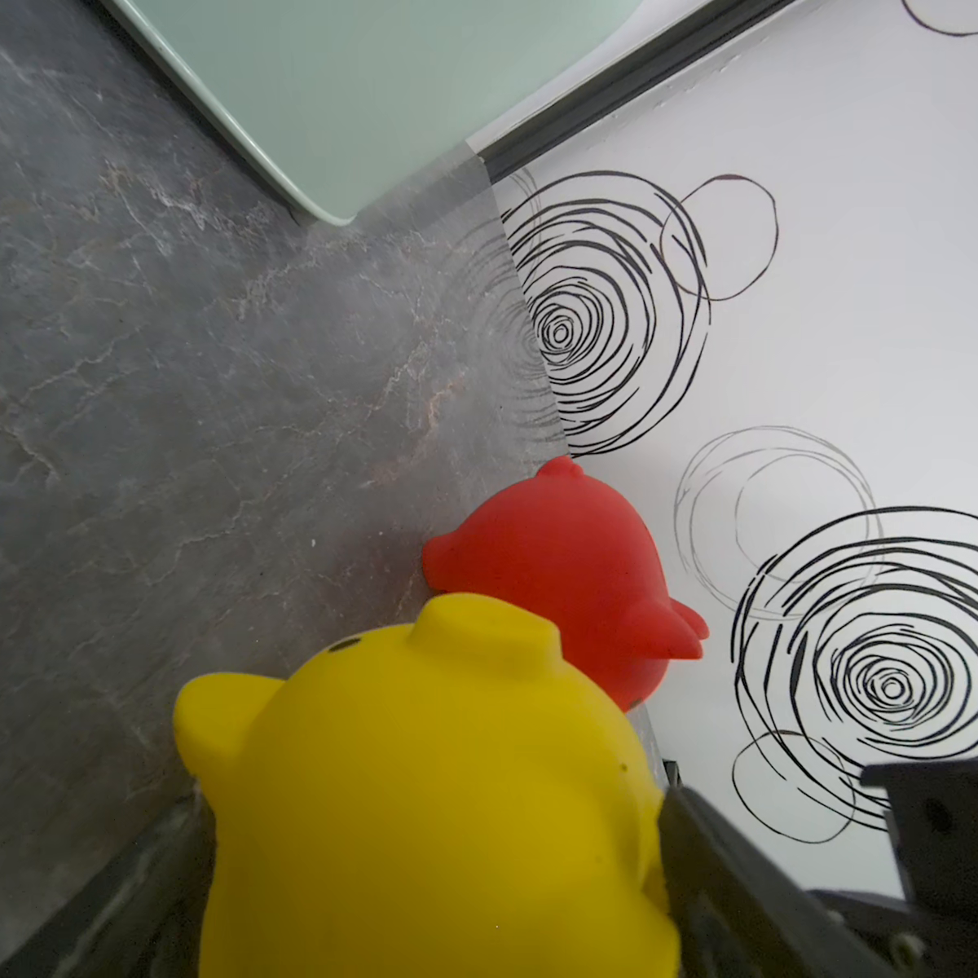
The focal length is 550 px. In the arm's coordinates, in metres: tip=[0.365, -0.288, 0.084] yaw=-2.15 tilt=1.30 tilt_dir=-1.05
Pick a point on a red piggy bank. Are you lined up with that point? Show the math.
Red piggy bank: at (552, 548)
Where the gripper would land if lowered vertically: (431, 804)
Error right in the image ≈ 0.118 m
Error up in the image ≈ 0.100 m
Image right, in the arm's axes = (cos(yaw), sin(yaw)) = (cos(-2.15), sin(-2.15)) = (-0.547, -0.837)
Image up, in the arm's axes = (-sin(yaw), cos(yaw)) = (0.837, -0.547)
Move = error right × image right + error up × image up = 0.118 × (-0.547, -0.837) + 0.100 × (0.837, -0.547) = (0.019, -0.153) m
Target = tip + move = (0.365, -0.288) + (0.019, -0.153) = (0.384, -0.441) m
Length of the move = √(0.019² + (-0.153)²) = 0.154 m
Lined up (within 0.02 m)? 0.154 ≥ 0.02, so no
